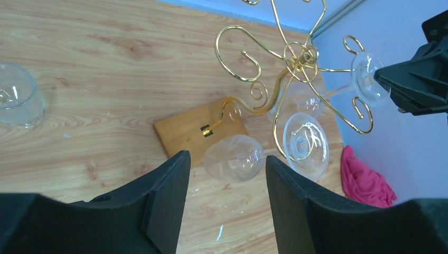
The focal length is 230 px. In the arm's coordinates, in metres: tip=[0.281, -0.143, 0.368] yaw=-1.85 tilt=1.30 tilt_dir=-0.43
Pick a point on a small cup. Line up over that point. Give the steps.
Small cup: pixel (13, 107)
Spot straight below the gripper: (139, 198)
Error right in the picture: about -0.197 m
Error up in the picture: about 0.099 m
Picture right, in the arm's axes = (cos(yaw), sin(yaw)) = (cos(-1.85), sin(-1.85)) = (-0.276, -0.961)
Picture up, in the arm's axes = (-sin(yaw), cos(yaw)) = (0.961, -0.276)
Move = error right * picture right + error up * picture up = -0.197 * (-0.276, -0.961) + 0.099 * (0.961, -0.276) = (0.150, 0.162) m
Target = tip + move = (0.281, -0.143) + (0.150, 0.162) = (0.431, 0.019) m
Length of the move = sqrt(0.150^2 + 0.162^2) = 0.221 m
Lined up before moving (within 0.02 m)? 0.221 >= 0.02, so no
